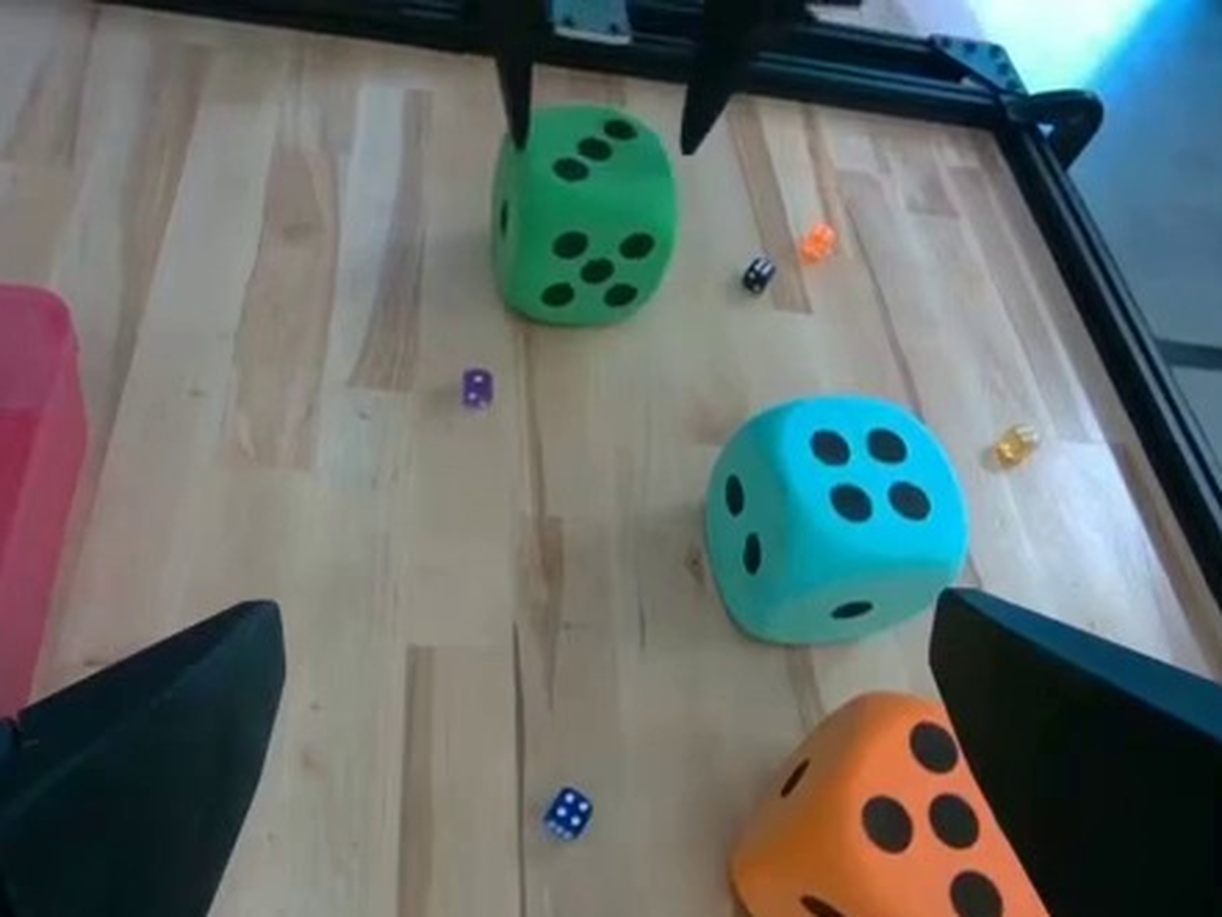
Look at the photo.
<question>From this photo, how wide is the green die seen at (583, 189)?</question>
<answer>About 85 millimeters, judging by the image.</answer>
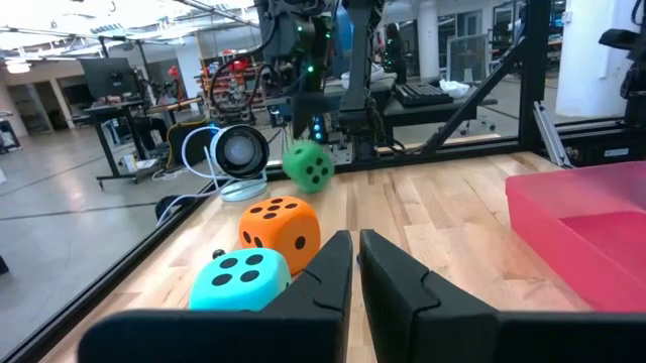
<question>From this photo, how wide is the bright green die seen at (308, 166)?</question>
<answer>About 100 millimeters, judging by the image.</answer>
